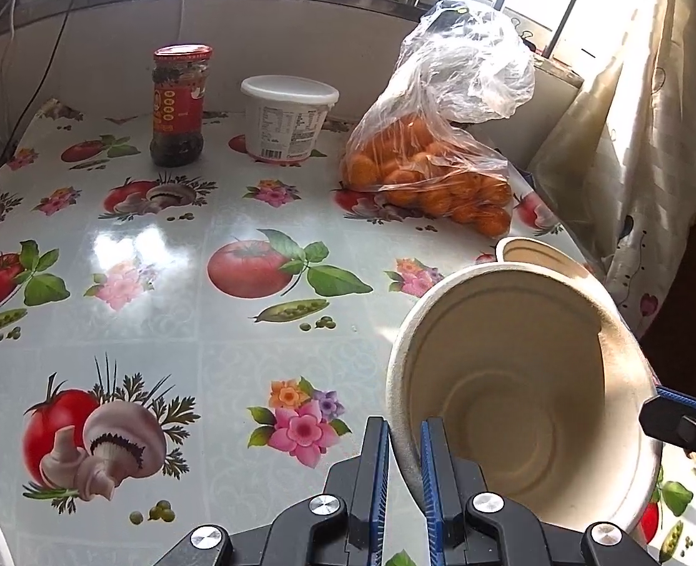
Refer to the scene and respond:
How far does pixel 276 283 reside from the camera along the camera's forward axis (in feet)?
0.968

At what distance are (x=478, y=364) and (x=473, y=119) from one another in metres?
0.290

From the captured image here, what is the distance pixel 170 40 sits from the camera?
0.435 metres

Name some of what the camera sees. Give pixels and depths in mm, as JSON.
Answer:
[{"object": "beige moulded-fibre bowl", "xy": [528, 406], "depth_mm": 162}]

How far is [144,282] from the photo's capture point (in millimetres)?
268

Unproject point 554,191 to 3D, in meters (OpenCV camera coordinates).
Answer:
(0.407, -0.197, 0.682)

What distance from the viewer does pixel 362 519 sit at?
71 mm

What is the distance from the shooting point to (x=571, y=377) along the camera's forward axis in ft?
0.517

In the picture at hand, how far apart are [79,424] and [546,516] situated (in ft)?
0.847

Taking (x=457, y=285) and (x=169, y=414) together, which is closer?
(x=457, y=285)

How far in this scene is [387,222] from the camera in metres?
0.394

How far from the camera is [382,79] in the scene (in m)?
0.556

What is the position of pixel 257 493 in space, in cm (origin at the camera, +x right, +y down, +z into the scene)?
(-5.1, 10.8, 17.7)

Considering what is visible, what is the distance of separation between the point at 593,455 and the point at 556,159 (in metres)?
0.673

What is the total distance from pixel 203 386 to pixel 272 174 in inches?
10.94

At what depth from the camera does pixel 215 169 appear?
0.413m

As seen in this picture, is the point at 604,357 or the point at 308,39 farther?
the point at 308,39

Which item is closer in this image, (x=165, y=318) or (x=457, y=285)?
(x=457, y=285)
